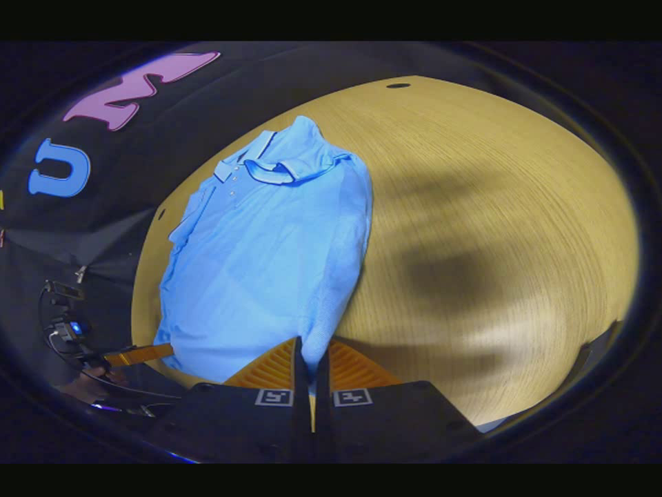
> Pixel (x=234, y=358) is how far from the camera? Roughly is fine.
19 centimetres.
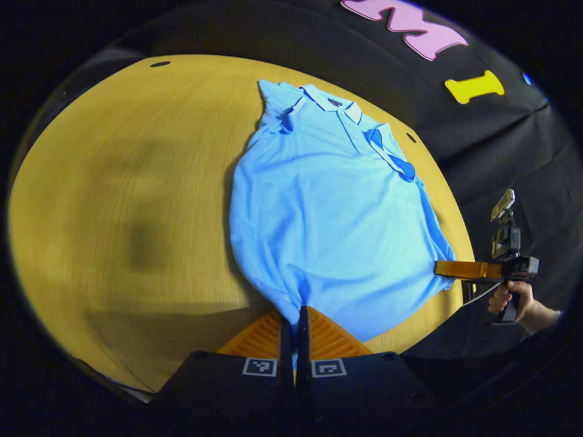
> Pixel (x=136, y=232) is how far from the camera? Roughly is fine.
12 centimetres.
